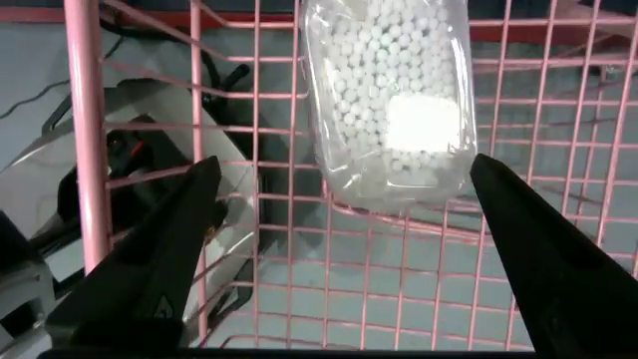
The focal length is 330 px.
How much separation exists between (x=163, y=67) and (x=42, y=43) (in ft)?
1.31

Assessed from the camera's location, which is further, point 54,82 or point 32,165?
point 54,82

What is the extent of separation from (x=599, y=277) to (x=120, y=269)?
0.11m

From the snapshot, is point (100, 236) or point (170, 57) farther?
point (170, 57)

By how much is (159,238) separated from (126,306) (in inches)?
0.80

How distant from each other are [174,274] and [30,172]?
84.9cm

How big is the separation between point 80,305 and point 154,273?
0.01 meters

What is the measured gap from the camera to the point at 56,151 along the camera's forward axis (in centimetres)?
70.1

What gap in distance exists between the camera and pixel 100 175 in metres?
0.11

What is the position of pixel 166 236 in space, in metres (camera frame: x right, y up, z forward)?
(-0.040, -0.015, 0.086)

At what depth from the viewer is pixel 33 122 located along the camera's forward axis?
1003 millimetres

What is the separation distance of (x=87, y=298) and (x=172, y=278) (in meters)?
0.02

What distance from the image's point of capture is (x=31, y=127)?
1.01 metres

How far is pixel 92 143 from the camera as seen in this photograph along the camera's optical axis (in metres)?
0.11

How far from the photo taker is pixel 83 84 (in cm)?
10.7

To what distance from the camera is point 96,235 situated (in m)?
0.12

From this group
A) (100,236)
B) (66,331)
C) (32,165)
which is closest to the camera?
(66,331)

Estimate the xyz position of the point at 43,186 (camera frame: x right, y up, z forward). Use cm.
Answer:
(-60.5, -1.8, 71.3)

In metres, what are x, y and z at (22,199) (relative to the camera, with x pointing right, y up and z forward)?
(-0.648, -0.046, 0.711)

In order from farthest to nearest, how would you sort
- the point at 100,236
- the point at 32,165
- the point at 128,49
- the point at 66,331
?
the point at 128,49 > the point at 32,165 > the point at 100,236 > the point at 66,331

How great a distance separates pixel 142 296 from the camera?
0.07 meters

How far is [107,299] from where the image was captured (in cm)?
6.9
